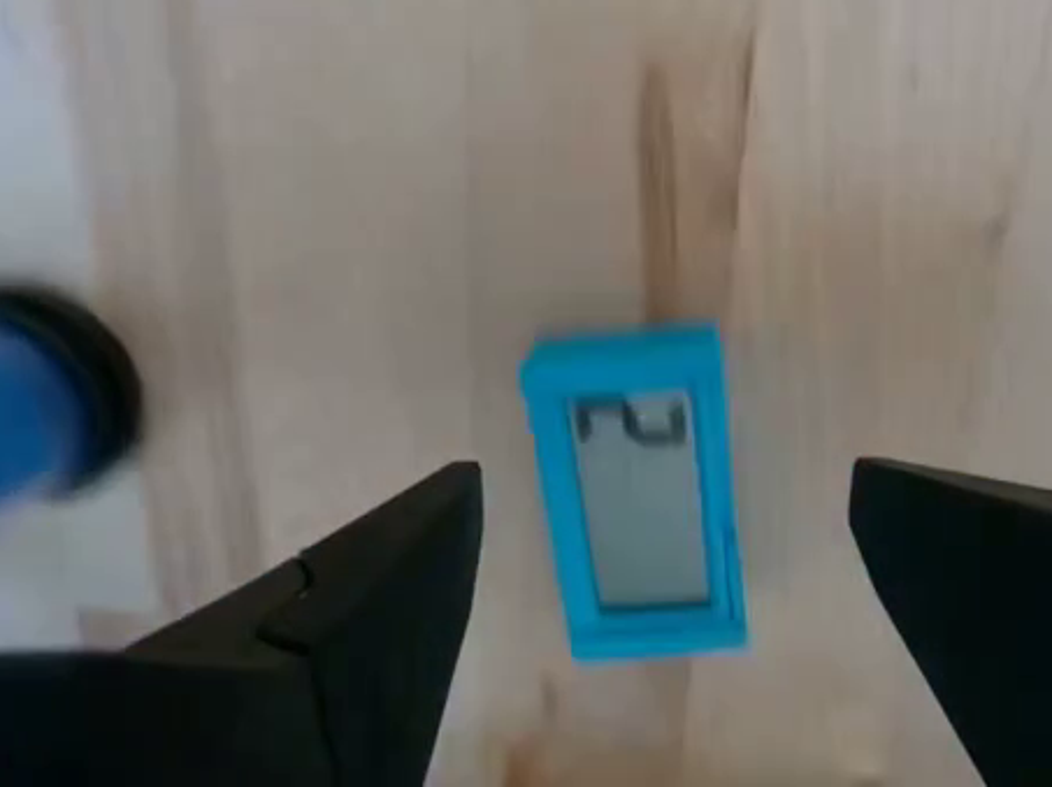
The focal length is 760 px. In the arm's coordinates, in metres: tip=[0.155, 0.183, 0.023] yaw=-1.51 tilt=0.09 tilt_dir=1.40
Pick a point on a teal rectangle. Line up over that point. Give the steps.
Teal rectangle: at (637, 528)
Spot straight below the gripper: (681, 429)
Error right in the picture ~ -0.007 m
Error up in the picture ~ -0.021 m
Picture right, in the arm's axes = (cos(yaw), sin(yaw)) = (cos(-1.51), sin(-1.51)) = (0.061, -0.998)
Picture up, in the arm's axes = (-sin(yaw), cos(yaw)) = (0.998, 0.061)
Move = error right * picture right + error up * picture up = -0.007 * (0.061, -0.998) + (-0.021) * (0.998, 0.061) = (-0.021, 0.006) m
New position = tip + move = (0.155, 0.183) + (-0.021, 0.006) = (0.134, 0.189) m
Distance to move = sqrt((-0.021)**2 + 0.006**2) = 0.022 m
Lined up before moving (within 0.02 m)? 0.022 >= 0.02, so no
